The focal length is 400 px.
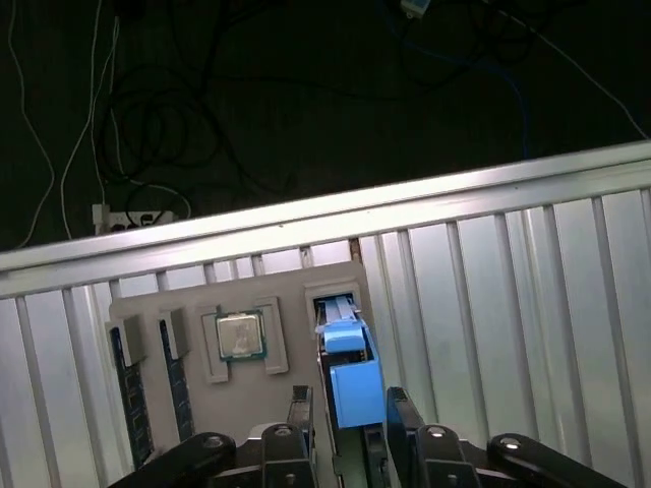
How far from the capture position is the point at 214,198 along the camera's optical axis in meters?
1.158

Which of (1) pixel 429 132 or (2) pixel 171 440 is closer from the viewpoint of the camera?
(2) pixel 171 440

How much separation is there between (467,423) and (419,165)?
91.9 centimetres

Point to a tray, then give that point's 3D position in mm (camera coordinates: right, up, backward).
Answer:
(290, 295), at (-28, -36, -319)

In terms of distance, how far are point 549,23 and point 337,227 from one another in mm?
1207

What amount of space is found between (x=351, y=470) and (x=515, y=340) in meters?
0.212

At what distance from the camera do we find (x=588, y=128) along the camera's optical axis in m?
1.149

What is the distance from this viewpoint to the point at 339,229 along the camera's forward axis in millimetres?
325

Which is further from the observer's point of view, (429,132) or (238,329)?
(429,132)

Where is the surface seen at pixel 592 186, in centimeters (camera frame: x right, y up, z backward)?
(21.6, 5.1, -32.2)

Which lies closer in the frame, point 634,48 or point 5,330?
point 5,330

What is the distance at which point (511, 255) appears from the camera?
0.325 meters

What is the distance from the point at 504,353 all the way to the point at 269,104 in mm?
1010

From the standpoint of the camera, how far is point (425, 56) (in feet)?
3.745

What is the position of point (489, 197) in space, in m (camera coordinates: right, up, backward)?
(0.132, 0.042, -0.323)

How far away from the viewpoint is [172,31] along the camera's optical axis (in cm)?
114.8

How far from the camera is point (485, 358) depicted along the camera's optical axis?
32.7 centimetres

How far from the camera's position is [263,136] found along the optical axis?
1151 millimetres
